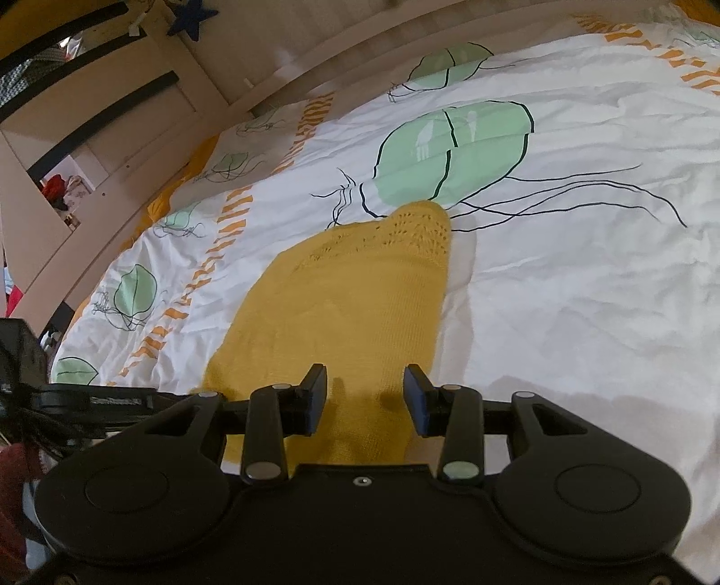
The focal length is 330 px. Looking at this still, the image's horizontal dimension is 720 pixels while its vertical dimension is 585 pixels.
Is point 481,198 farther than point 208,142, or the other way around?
point 208,142

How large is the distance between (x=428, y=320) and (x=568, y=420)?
0.124 m

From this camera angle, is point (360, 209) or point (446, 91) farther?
point (446, 91)

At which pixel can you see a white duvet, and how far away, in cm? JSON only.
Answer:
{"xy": [562, 293], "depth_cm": 17.2}

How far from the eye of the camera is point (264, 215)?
544 millimetres

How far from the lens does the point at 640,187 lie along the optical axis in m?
0.177

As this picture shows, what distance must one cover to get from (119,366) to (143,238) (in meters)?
0.352

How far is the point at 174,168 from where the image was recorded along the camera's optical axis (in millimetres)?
983

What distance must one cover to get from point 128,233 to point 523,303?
1066mm

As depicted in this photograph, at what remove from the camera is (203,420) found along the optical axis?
7.3 centimetres

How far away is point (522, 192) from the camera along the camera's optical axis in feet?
0.830

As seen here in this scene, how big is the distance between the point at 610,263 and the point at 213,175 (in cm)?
89.5

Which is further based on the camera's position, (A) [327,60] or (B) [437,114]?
(A) [327,60]

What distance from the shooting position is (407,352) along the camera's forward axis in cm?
17.3

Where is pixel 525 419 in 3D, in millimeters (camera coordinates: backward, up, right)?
(-74, -32, 41)

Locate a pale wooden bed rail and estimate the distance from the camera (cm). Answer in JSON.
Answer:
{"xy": [189, 117], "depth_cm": 103.5}

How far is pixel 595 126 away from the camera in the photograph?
0.801ft

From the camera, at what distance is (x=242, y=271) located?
0.425m

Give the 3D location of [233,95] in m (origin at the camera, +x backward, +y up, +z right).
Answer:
(-1.138, 0.825, -0.541)
